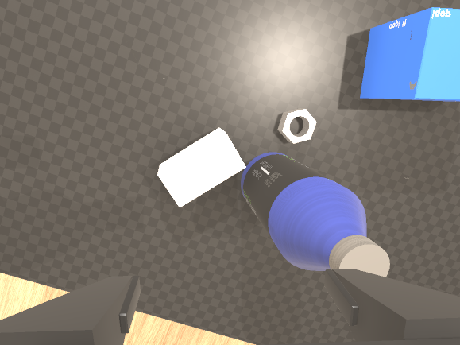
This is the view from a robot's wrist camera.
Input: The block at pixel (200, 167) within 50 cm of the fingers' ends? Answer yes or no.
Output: yes
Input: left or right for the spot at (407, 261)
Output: right
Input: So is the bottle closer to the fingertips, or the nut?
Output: the bottle
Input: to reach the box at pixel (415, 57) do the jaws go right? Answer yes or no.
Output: yes
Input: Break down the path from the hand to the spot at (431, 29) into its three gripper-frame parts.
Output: 16.9 cm right, 11.4 cm up, 17.6 cm forward
